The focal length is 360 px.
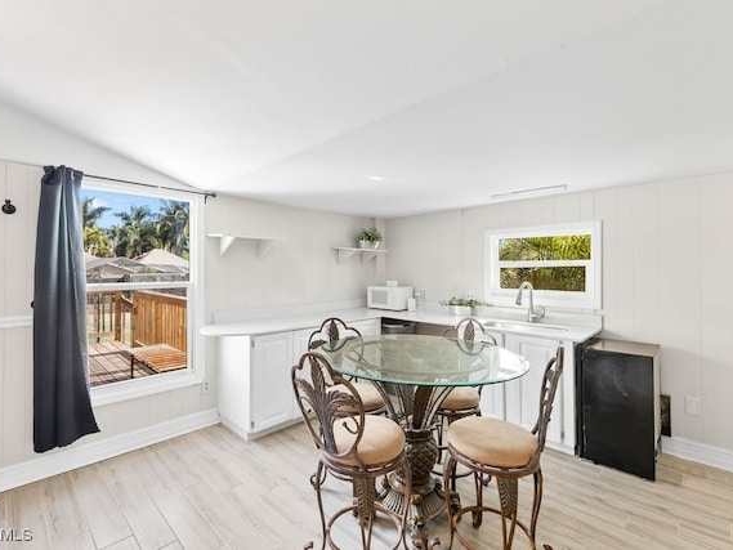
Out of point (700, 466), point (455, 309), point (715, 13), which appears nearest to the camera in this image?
point (715, 13)

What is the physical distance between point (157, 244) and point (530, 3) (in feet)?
9.78

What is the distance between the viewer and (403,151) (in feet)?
7.11

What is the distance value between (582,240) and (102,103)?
3.69m

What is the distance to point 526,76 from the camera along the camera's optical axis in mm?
1371

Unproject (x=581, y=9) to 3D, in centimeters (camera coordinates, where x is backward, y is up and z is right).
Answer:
(-105, 75, 60)

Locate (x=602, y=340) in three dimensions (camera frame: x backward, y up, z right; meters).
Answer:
(-2.99, -0.53, 1.88)

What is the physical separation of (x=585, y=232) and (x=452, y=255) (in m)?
1.31

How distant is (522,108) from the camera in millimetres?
1618

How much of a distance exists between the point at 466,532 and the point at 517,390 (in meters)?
1.34

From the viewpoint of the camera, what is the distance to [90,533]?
186 centimetres

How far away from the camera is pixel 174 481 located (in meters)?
2.35

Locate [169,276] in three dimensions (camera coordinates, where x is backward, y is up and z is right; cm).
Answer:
(-304, -1, -168)

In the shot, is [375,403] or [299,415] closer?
[375,403]

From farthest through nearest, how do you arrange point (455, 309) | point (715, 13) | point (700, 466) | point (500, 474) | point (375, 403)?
point (455, 309) → point (700, 466) → point (375, 403) → point (500, 474) → point (715, 13)

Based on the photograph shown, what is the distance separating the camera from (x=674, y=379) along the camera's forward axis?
285 centimetres

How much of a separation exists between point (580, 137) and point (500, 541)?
211 cm

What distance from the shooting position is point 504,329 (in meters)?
3.08

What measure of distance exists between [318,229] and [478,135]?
8.28 ft

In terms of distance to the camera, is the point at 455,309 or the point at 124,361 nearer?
the point at 124,361

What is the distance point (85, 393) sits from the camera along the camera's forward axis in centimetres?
246

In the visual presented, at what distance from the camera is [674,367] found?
9.33ft
